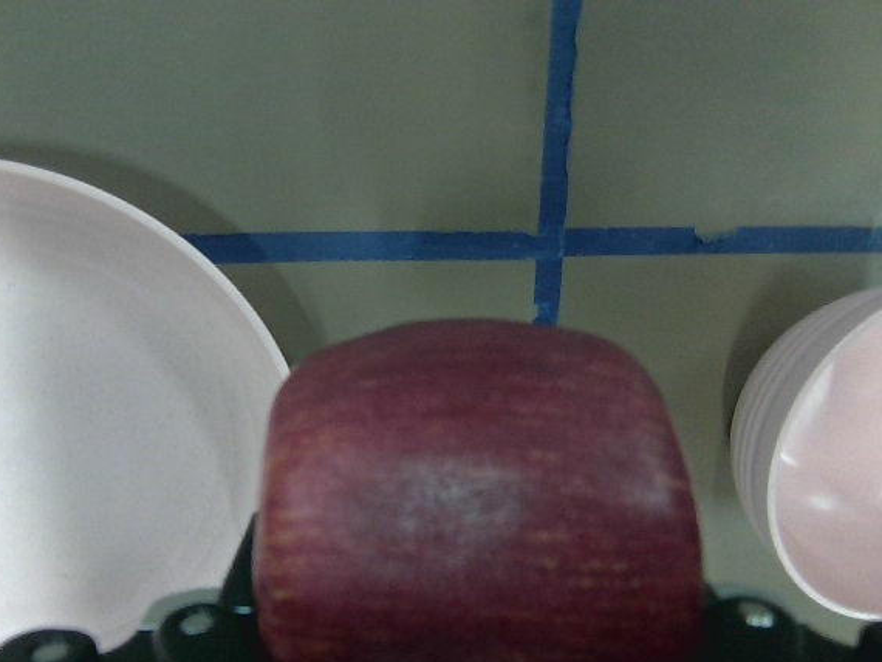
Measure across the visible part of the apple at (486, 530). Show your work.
True span ≈ 6.7 cm
Endpoints: (257, 530), (697, 530)
Apparent span = 697 - 257 = 440 px
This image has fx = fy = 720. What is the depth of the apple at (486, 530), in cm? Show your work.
Depth = focal length × true span / apparent span = 720 × 6.7 / 440 = 11.0 cm
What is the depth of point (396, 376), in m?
0.116
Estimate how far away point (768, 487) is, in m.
0.231
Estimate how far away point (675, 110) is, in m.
0.247
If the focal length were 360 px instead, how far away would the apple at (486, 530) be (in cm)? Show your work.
Depth = focal length × true span / apparent span = 360 × 6.7 / 440 = 5.5 cm
